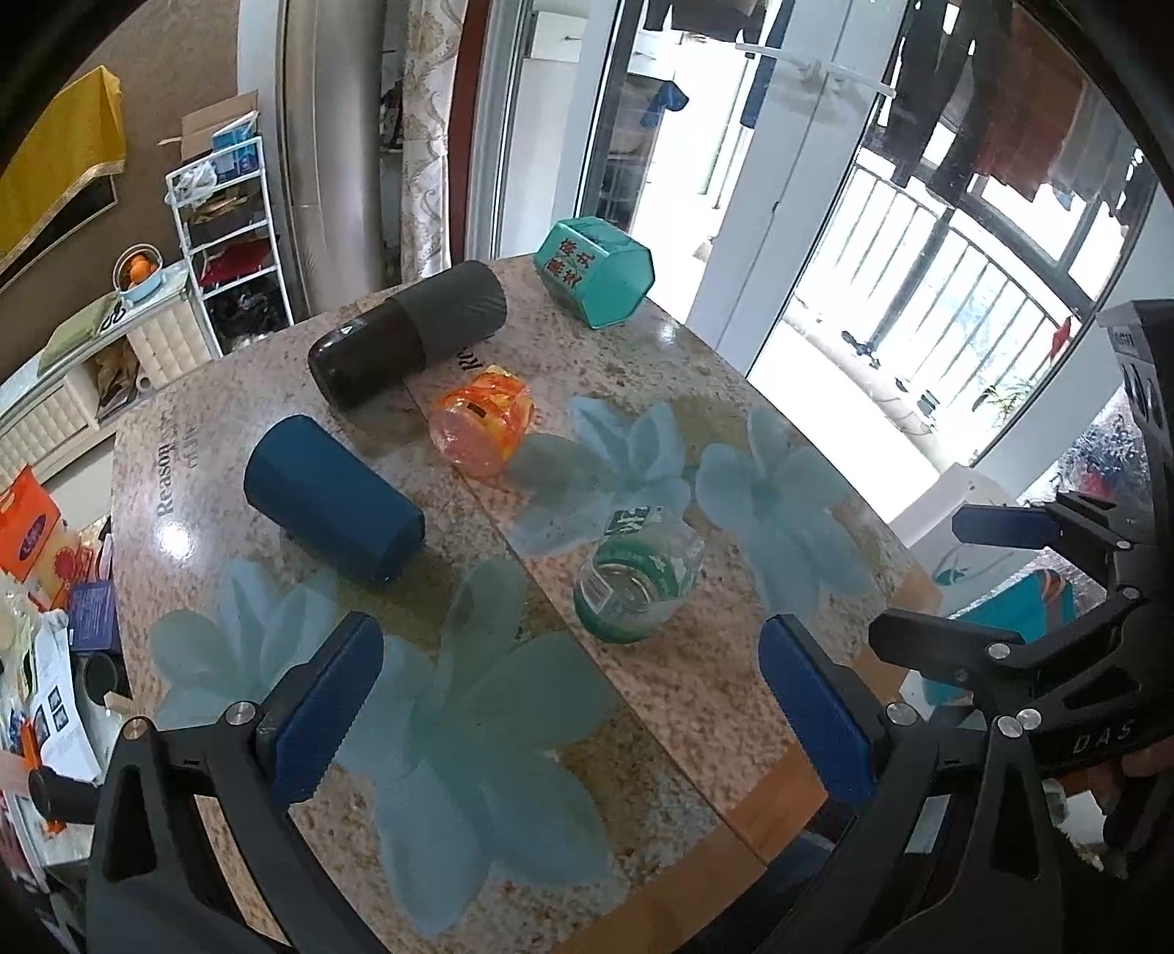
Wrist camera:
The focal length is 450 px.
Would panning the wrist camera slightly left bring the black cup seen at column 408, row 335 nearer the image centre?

Yes

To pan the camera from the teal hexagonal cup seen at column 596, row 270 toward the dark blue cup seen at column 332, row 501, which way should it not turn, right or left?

Right

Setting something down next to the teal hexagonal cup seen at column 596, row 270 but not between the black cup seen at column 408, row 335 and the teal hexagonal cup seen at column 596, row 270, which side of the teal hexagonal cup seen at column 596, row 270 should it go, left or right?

Right

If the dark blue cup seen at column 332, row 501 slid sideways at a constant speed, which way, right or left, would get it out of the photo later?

Right

